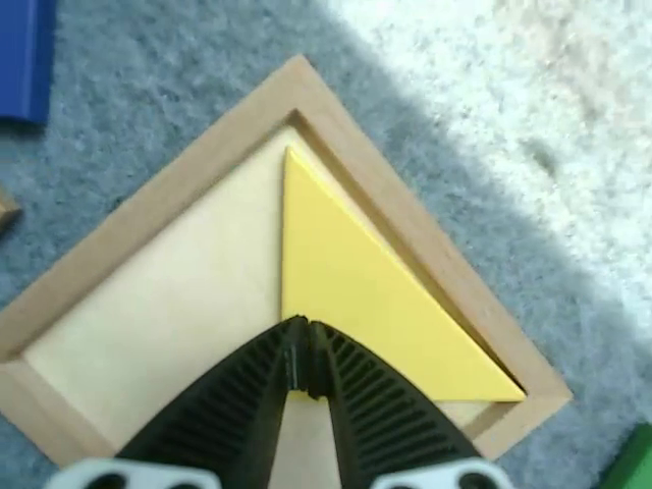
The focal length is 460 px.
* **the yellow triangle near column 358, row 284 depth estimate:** 12.1 cm
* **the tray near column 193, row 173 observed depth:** 11.6 cm
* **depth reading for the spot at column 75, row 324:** 12.7 cm
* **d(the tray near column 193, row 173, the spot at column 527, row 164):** 9.1 cm
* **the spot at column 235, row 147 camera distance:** 11.6 cm
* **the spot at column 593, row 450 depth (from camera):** 14.4 cm
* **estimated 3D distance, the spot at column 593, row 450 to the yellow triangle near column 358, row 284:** 9.5 cm
